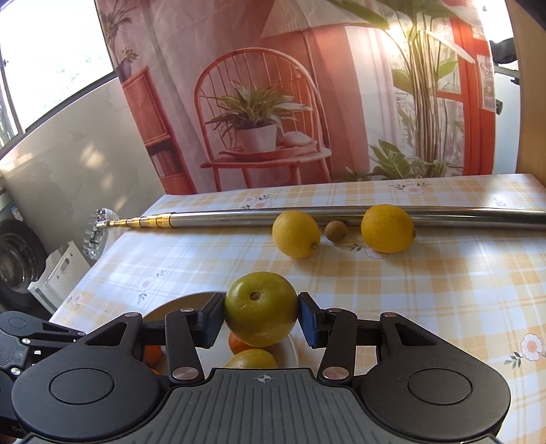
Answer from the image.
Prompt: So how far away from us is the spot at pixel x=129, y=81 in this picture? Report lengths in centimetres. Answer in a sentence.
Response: Looking through the camera, the spot at pixel x=129, y=81 is about 77 centimetres away.

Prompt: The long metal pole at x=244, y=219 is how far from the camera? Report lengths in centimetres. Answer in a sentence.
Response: The depth of the long metal pole at x=244, y=219 is 39 centimetres.

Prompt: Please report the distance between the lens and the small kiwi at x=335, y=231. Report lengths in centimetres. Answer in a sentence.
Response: The small kiwi at x=335, y=231 appears at a camera distance of 31 centimetres.

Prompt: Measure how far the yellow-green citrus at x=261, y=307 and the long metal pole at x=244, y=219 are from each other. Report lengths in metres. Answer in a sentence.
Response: A string stretched from the yellow-green citrus at x=261, y=307 to the long metal pole at x=244, y=219 would measure 0.27 metres.

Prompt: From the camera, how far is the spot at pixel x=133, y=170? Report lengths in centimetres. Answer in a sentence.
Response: From the lens, the spot at pixel x=133, y=170 is about 120 centimetres away.

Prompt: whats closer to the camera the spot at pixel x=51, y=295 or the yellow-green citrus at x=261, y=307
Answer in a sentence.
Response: The nearer to the camera, of the spot at pixel x=51, y=295 and the yellow-green citrus at x=261, y=307, is the yellow-green citrus at x=261, y=307.

